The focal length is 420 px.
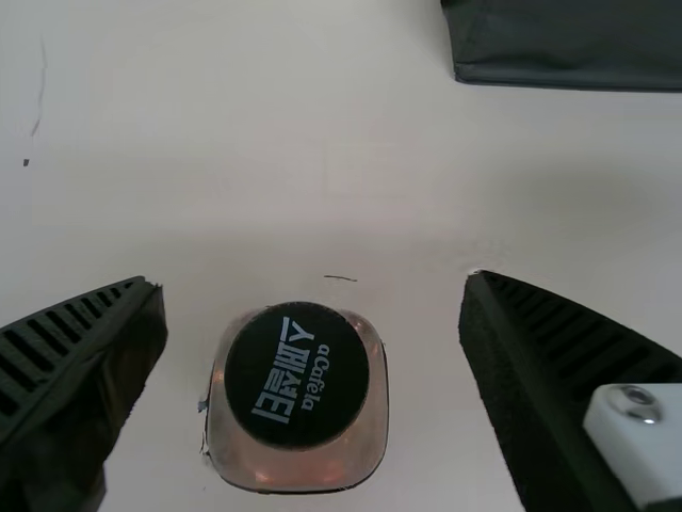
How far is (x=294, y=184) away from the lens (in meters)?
0.329

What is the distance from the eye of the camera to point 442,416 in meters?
0.266

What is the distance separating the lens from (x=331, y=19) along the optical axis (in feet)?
1.350

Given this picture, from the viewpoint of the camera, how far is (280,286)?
0.293 metres

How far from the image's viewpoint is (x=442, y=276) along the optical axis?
1.004 ft

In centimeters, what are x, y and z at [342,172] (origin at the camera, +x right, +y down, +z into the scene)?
(0.1, -6.2, 33.7)

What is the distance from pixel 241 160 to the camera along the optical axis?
13.14 inches

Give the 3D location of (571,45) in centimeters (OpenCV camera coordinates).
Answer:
(20.6, -18.2, 36.8)

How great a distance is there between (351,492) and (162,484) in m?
0.109

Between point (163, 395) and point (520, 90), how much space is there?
0.395 metres

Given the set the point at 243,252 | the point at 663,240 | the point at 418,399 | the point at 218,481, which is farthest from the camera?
the point at 663,240

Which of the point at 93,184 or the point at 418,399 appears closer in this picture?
the point at 418,399

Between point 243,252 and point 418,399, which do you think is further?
point 243,252

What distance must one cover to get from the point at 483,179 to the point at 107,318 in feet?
1.026

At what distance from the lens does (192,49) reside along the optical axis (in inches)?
14.94

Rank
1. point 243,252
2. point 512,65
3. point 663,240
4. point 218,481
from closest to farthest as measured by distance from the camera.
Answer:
point 218,481 < point 243,252 < point 663,240 < point 512,65

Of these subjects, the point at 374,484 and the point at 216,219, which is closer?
the point at 374,484

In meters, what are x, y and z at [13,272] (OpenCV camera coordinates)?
(-0.224, 0.016, 0.281)

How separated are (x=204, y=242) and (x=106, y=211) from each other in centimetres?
7.8

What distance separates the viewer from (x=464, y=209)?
1.089ft

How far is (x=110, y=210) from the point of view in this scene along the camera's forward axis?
0.306 m

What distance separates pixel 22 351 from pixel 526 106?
41.4 cm

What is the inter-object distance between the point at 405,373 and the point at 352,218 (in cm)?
12.0
